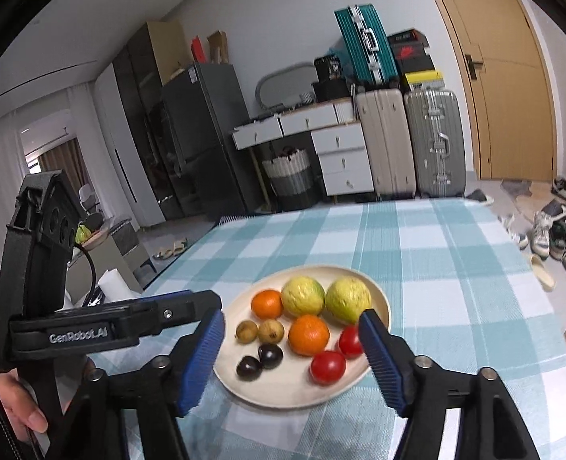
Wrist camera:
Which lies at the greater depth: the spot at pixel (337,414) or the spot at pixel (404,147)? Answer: The spot at pixel (404,147).
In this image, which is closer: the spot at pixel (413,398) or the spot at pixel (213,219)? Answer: The spot at pixel (413,398).
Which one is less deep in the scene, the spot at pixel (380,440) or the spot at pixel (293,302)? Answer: The spot at pixel (380,440).
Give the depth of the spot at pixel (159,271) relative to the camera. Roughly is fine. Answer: 169 cm.
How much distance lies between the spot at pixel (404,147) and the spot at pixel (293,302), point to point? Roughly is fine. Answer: 148 cm.
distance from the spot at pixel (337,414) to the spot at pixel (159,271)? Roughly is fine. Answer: 184 cm.
